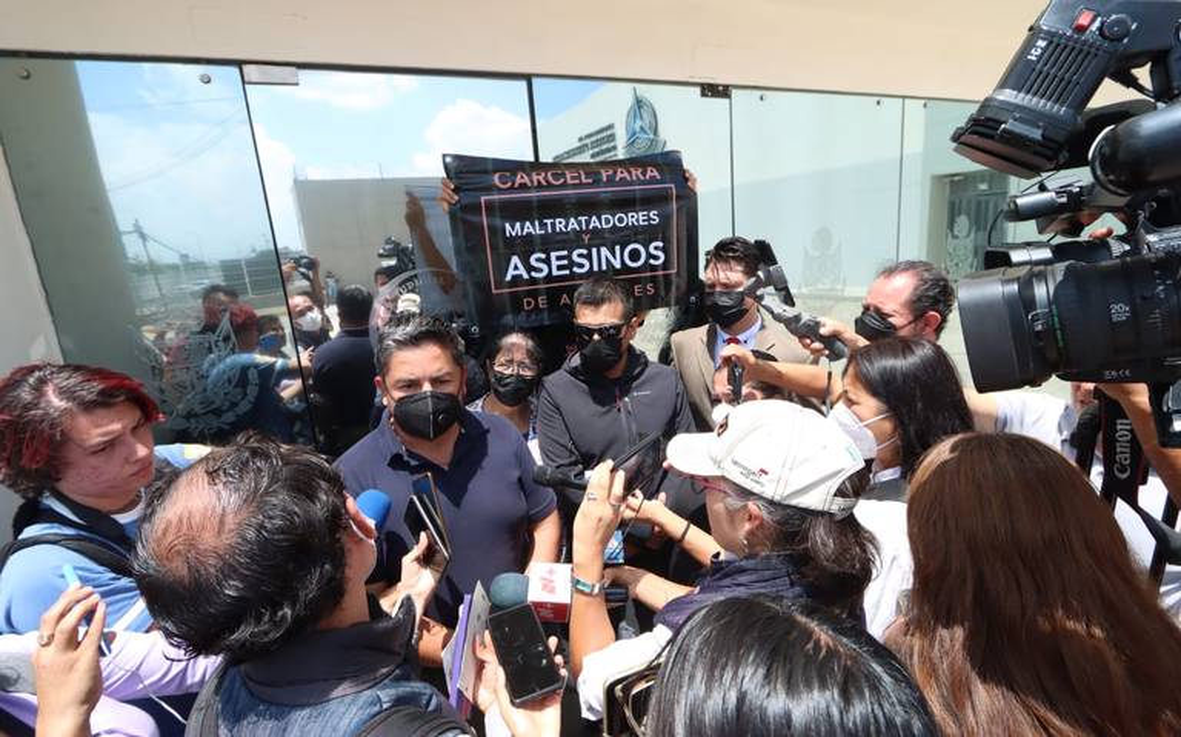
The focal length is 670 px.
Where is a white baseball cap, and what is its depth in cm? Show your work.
Location: (774, 454)
Endpoints: (672, 439), (863, 468)
Span in the image = √((863 - 672)² + (468 - 439)²) = 193 px
Physical span ≈ 27.0 cm
Distance = focal length × physical span / span in the image = 670 × 27.0 / 193 = 93.7 cm
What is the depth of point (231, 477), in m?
0.744
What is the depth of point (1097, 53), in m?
0.780
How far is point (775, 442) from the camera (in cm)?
93.0
